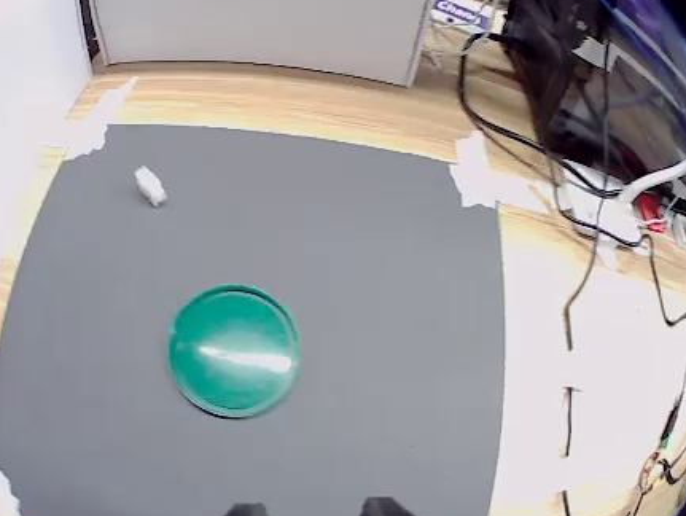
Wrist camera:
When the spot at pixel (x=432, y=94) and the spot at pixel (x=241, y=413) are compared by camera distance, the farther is the spot at pixel (x=432, y=94).
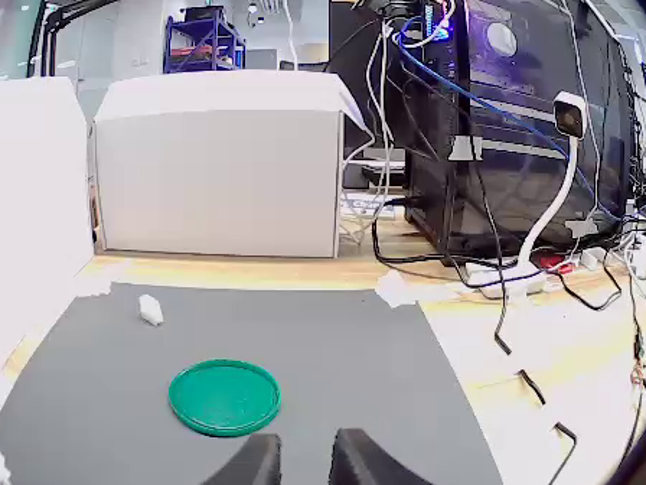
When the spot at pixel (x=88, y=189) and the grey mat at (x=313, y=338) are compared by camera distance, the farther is the spot at pixel (x=88, y=189).
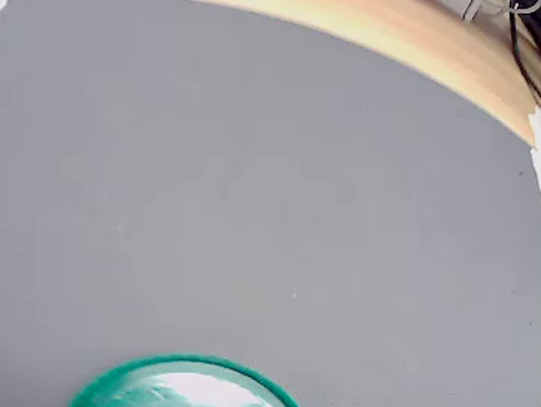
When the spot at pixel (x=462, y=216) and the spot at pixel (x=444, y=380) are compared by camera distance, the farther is the spot at pixel (x=462, y=216).
